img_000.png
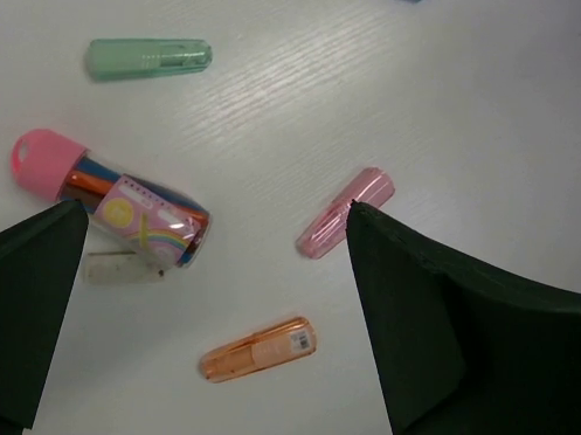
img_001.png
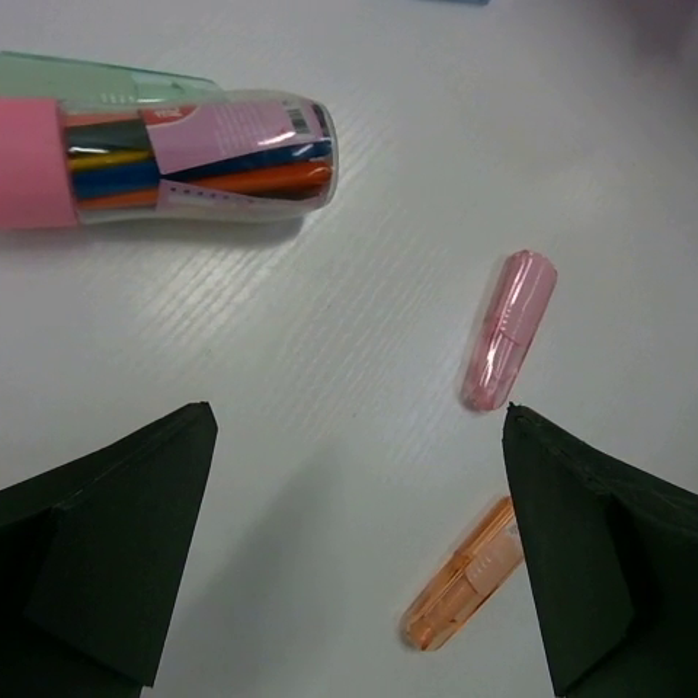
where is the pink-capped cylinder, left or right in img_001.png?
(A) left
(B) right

B

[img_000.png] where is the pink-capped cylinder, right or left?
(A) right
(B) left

B

